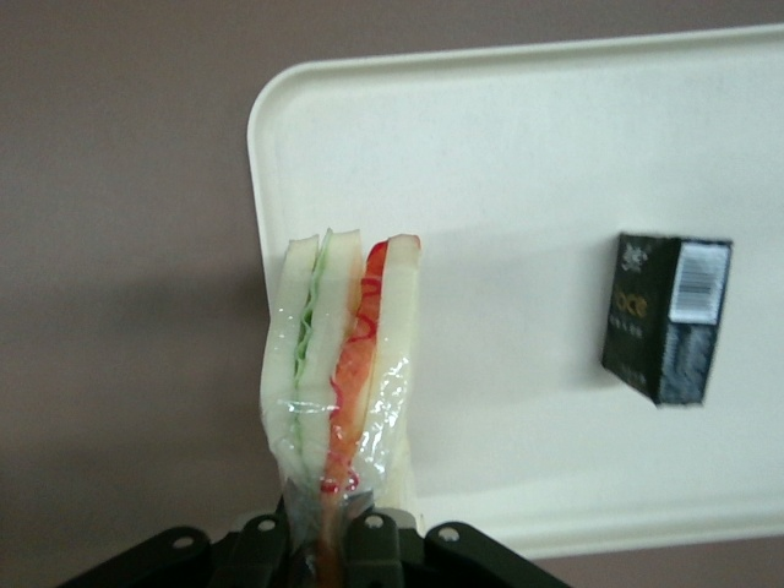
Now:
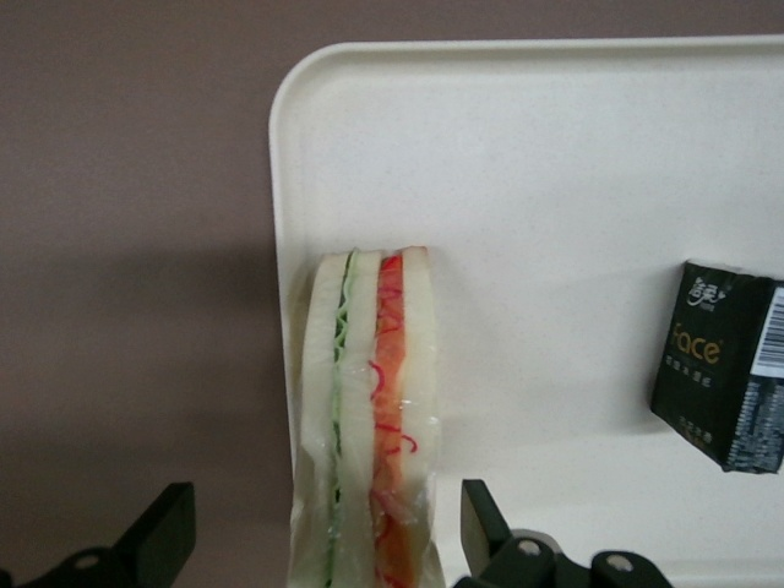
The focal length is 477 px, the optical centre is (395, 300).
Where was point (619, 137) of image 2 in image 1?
[552, 128]
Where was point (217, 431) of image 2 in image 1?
[218, 413]
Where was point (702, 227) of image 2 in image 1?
[632, 201]
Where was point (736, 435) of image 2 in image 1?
[663, 374]
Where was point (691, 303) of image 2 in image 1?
[625, 267]
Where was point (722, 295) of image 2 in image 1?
[645, 257]
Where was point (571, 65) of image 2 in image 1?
[505, 69]
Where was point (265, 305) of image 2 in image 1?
[253, 296]
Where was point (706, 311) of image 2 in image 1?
[635, 273]
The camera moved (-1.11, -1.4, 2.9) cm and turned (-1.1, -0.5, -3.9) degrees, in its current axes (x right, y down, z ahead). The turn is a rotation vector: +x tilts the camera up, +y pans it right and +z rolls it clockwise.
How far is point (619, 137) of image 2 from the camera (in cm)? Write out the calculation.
Same point in image 1: (552, 128)
Lens distortion: small
With the camera's turn undone = (552, 128) rotated by (1.1, 0.5, 3.9) degrees = (570, 128)
Shift in x = 570 - 619 = -49 px
Pixels from centre = 570 - 395 = 175 px
Depth = (focal length * move right - pixels from centre * move ahead) / shift = (477 * (-1.11) - 175 * 2.9) / (-49) = (-529.47 - 507.5) / (-49) = -1036.97 / (-49) = 21.2 cm
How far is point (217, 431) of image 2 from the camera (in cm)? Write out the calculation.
Same point in image 1: (218, 413)
Lens distortion: small
With the camera's turn undone = (218, 413) rotated by (1.1, 0.5, 3.9) degrees = (217, 391)
Shift in y = 391 - 431 = -40 px
Pixels from centre = 391 - 300 = 91 px
Depth = (focal length * move down - pixels from centre * move ahead) / shift = (477 * (-1.4) - 91 * 2.9) / (-40) = (-667.8 - 263.9) / (-40) = -931.7 / (-40) = 23.3 cm
